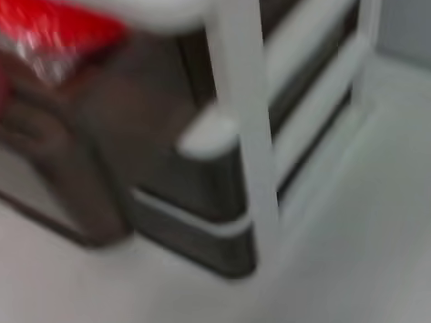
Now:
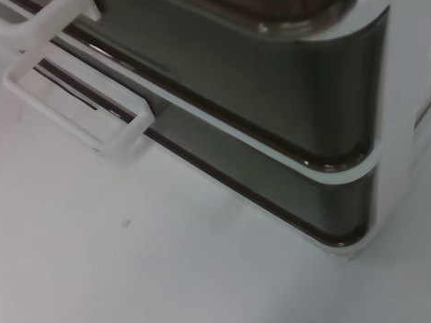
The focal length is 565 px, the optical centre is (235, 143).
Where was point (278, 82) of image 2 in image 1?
[189, 173]
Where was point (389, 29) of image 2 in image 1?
[242, 147]
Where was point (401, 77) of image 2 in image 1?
[256, 169]
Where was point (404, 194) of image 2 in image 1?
[280, 245]
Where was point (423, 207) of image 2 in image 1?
[293, 254]
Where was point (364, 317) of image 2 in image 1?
out of view
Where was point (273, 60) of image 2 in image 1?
[185, 162]
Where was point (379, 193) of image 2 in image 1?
[258, 241]
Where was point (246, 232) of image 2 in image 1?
[173, 277]
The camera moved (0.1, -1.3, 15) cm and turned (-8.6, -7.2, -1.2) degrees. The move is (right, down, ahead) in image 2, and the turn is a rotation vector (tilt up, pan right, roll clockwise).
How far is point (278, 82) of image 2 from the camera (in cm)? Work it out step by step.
Same point in image 1: (189, 173)
Lens distortion: small
Corrected for the turn = (189, 173) rotated by (8.6, 7.2, 1.2) degrees = (260, 88)
Parallax in x = 260 - 278 = -18 px
Pixels from centre = 260 - 235 = 25 px
Depth = (focal length * move right - pixels from centre * move ahead) / parallax = (565 * 0.1 - 25 * 15) / (-18) = (56.5 - 375) / (-18) = -318.5 / (-18) = 17.7 cm
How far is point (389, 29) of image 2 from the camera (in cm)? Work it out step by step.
Same point in image 1: (242, 147)
Lens distortion: small
Corrected for the turn = (242, 147) rotated by (8.6, 7.2, 1.2) degrees = (315, 62)
Parallax in x = 315 - 389 = -74 px
Pixels from centre = 315 - 235 = 80 px
Depth = (focal length * move right - pixels from centre * move ahead) / parallax = (565 * 0.1 - 80 * 15) / (-74) = (56.5 - 1200) / (-74) = -1143.5 / (-74) = 15.5 cm
